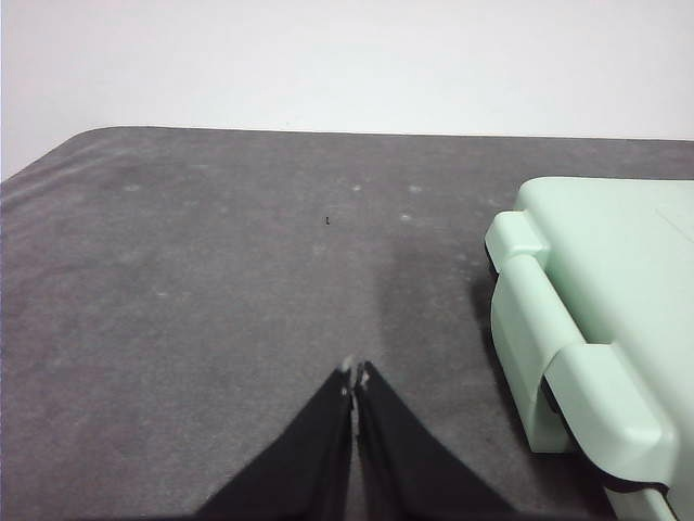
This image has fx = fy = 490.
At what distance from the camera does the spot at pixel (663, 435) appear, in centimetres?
16.6 cm.
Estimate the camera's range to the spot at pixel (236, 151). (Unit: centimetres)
62.0 cm.
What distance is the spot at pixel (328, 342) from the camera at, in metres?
0.318 m.
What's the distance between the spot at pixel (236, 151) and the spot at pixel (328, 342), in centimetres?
38.0 cm.
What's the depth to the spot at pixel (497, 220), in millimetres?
306 mm.
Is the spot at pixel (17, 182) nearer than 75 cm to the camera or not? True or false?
True.
